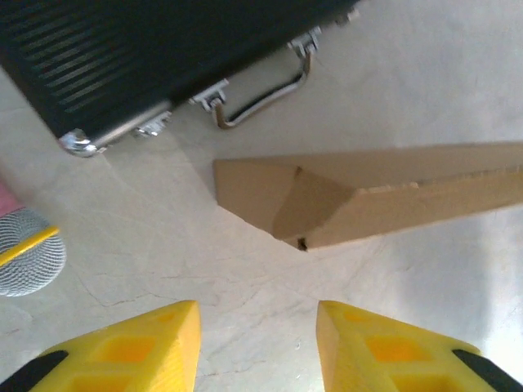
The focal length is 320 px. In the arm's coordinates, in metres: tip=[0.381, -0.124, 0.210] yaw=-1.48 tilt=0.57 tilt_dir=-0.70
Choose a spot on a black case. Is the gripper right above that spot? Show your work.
Black case: at (100, 67)
Where the gripper would land: (164, 226)
Gap right in the image ~ -0.042 m
Gap up in the image ~ 0.102 m
Image right, in the arm's axes = (cos(yaw), sin(yaw)) = (cos(-1.48), sin(-1.48)) = (0.091, -0.996)
Image up, in the arm's axes = (-sin(yaw), cos(yaw)) = (0.996, 0.091)
Move = gap right * image right + gap up * image up = -0.042 * (0.091, -0.996) + 0.102 * (0.996, 0.091) = (0.098, 0.051) m
Target = tip + move = (0.381, -0.124) + (0.098, 0.051) = (0.479, -0.073) m
Length of the move = sqrt(0.098**2 + 0.051**2) = 0.110 m
Lined up (within 0.02 m)? 0.110 >= 0.02, so no
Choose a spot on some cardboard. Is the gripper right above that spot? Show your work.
Cardboard: at (324, 199)
Where the gripper would land: (164, 226)
Gap right in the image ~ 0.042 m
Gap up in the image ~ 0.031 m
Image right, in the arm's axes = (cos(yaw), sin(yaw)) = (cos(-1.48), sin(-1.48)) = (0.091, -0.996)
Image up, in the arm's axes = (-sin(yaw), cos(yaw)) = (0.996, 0.091)
Move = gap right * image right + gap up * image up = 0.042 * (0.091, -0.996) + 0.031 * (0.996, 0.091) = (0.035, -0.039) m
Target = tip + move = (0.381, -0.124) + (0.035, -0.039) = (0.416, -0.163) m
Length of the move = sqrt(0.035**2 + (-0.039)**2) = 0.052 m
Lined up (within 0.02 m)? 0.052 >= 0.02, so no
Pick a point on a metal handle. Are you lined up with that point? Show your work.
Metal handle: at (213, 100)
Where the gripper would land: (164, 226)
Gap right in the image ~ 0.032 m
Gap up in the image ~ 0.098 m
Image right, in the arm's axes = (cos(yaw), sin(yaw)) = (cos(-1.48), sin(-1.48)) = (0.091, -0.996)
Image up, in the arm's axes = (-sin(yaw), cos(yaw)) = (0.996, 0.091)
Move = gap right * image right + gap up * image up = 0.032 * (0.091, -0.996) + 0.098 * (0.996, 0.091) = (0.101, -0.023) m
Target = tip + move = (0.381, -0.124) + (0.101, -0.023) = (0.482, -0.147) m
Length of the move = sqrt(0.101**2 + (-0.023)**2) = 0.104 m
Lined up (within 0.02 m)? 0.104 >= 0.02, so no
